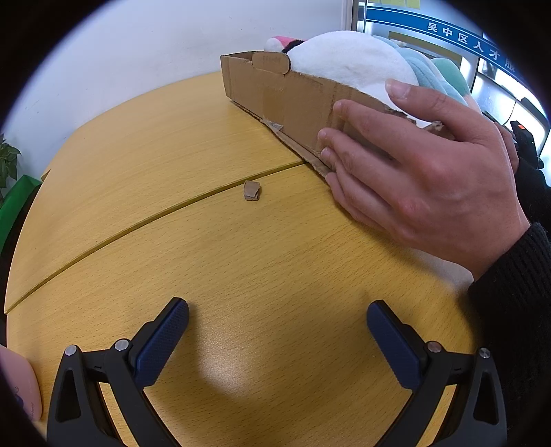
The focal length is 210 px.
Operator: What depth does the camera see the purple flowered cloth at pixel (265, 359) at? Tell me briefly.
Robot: I can't see the purple flowered cloth here.
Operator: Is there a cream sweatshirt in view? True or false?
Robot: False
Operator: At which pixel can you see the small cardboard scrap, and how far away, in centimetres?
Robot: (252, 191), 16.3 centimeters
